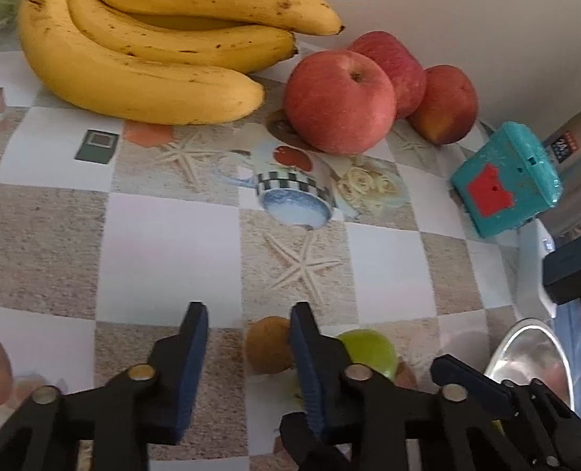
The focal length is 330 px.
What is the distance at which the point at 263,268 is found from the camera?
159mm

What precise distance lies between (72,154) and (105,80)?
4.3cm

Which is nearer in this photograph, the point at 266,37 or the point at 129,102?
the point at 129,102

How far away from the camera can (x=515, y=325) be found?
189 millimetres

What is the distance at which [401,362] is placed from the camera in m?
0.173

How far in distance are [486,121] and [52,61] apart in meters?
0.517

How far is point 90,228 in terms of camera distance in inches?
5.02

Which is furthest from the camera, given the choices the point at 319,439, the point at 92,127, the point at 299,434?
the point at 92,127

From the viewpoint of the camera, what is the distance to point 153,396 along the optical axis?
0.228 ft

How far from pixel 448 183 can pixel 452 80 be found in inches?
3.82

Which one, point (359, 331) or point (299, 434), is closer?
point (299, 434)

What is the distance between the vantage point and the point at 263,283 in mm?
156

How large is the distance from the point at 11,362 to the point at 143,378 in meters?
0.081

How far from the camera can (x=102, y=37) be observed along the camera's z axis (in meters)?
0.143

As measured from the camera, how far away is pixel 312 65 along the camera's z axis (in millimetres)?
179

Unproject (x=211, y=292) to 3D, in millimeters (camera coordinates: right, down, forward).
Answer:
(-35, 26, 143)

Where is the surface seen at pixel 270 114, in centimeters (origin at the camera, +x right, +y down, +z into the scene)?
(-1.3, -8.3, 21.3)

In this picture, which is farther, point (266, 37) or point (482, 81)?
point (482, 81)

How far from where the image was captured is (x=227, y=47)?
0.174 meters

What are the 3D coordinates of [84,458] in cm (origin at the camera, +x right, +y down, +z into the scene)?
(-7.8, 9.1, 8.7)

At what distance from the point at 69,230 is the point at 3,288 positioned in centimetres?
4.3

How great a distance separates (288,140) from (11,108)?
7.14 inches

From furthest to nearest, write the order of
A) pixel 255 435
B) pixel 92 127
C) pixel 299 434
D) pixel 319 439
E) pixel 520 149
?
pixel 520 149 > pixel 92 127 > pixel 255 435 > pixel 299 434 > pixel 319 439
